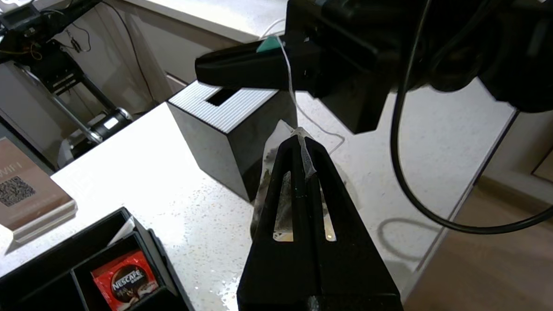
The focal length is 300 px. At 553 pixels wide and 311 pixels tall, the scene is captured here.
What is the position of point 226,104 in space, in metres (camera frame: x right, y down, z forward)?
(-0.066, -0.067, 0.406)

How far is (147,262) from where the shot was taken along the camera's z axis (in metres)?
0.36

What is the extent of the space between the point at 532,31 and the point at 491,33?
0.02 meters

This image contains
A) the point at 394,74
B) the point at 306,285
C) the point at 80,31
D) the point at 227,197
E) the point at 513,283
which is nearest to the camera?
the point at 306,285

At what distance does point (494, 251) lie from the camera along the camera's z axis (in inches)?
47.76

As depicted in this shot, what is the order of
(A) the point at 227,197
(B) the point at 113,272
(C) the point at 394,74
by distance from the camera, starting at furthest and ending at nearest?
(A) the point at 227,197
(B) the point at 113,272
(C) the point at 394,74

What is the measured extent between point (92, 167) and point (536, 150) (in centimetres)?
141.2

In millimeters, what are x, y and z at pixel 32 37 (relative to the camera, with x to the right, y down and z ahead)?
(-879, -427, 1101)

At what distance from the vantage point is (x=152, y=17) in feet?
4.06

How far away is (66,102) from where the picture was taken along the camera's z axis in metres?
1.36

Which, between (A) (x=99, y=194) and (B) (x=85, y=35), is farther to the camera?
(B) (x=85, y=35)

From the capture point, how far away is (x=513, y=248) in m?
1.21

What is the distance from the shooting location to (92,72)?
4.998 ft

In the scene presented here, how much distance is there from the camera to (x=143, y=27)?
4.451 feet

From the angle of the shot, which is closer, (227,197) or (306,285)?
(306,285)

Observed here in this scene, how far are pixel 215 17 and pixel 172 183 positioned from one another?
0.62 m

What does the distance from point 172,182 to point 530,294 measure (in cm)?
133.3

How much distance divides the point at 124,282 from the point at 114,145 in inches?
12.90

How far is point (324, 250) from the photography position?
0.08m

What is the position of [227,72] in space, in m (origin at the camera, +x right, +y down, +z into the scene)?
(-0.029, -0.049, 0.180)

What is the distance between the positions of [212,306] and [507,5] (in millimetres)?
407

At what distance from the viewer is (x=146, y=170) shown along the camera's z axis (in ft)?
1.82

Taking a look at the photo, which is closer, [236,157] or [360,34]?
[360,34]
